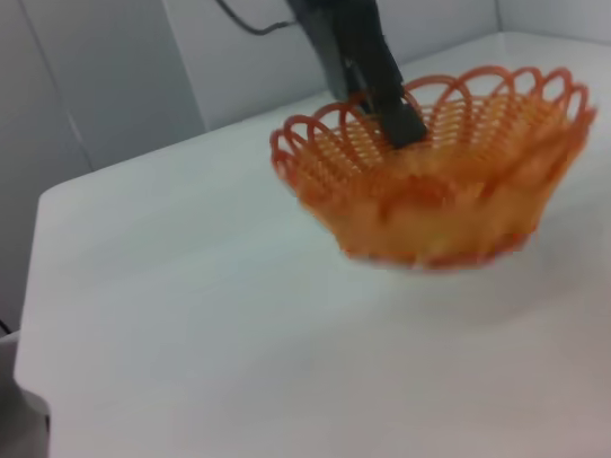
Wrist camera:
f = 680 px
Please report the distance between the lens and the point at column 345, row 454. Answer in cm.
Its depth is about 28.9 centimeters.
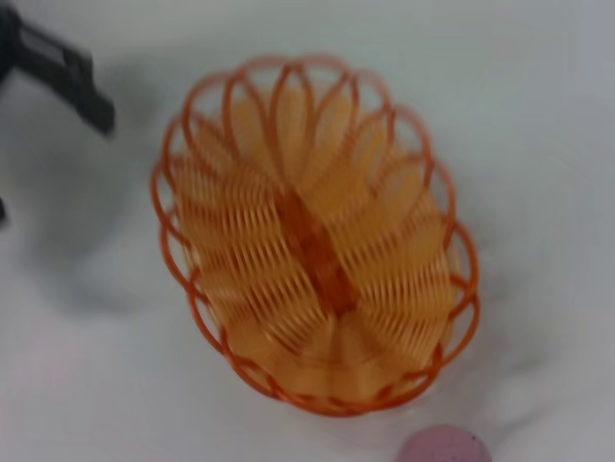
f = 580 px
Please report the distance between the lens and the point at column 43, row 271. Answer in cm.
Its depth is about 30.2 centimeters.
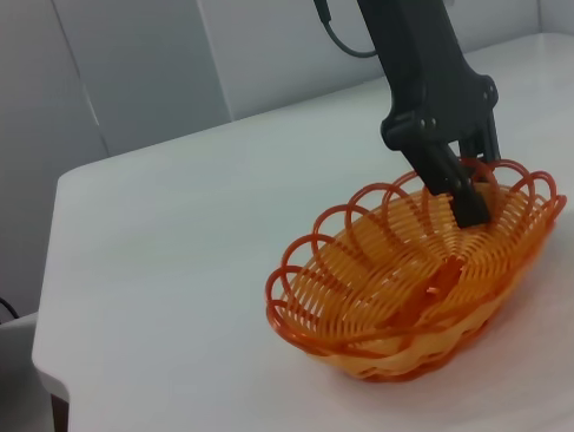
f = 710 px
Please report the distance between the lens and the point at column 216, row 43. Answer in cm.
Its depth is about 81.6 centimeters.
